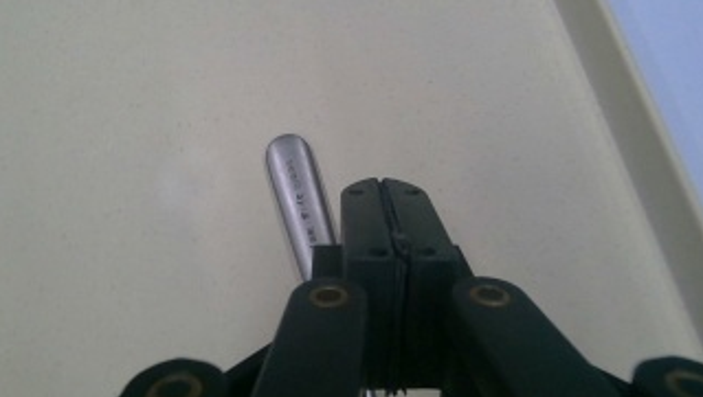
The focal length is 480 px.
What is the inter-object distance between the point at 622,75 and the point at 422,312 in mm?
114

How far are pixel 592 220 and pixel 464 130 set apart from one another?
0.152 ft

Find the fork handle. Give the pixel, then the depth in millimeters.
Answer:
[293,183], 145 millimeters

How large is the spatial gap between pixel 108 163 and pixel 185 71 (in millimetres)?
38

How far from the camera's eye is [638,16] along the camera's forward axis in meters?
0.17

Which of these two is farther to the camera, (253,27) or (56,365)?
(253,27)

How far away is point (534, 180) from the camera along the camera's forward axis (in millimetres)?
148

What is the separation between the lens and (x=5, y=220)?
0.14 m

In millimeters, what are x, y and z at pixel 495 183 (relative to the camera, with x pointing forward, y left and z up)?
(147, -44, 5)

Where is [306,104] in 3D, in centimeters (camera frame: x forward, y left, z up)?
(15.2, 1.4, 3.0)

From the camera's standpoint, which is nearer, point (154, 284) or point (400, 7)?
point (154, 284)

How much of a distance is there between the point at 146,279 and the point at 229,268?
2.4cm

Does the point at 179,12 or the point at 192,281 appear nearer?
the point at 192,281

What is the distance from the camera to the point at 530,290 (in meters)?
0.14

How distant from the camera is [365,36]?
0.521 ft

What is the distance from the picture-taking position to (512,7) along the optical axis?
0.16m

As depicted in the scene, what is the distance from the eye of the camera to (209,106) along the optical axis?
0.15 m

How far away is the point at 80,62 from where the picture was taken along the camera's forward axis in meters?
0.15

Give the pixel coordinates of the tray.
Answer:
[95, 91]
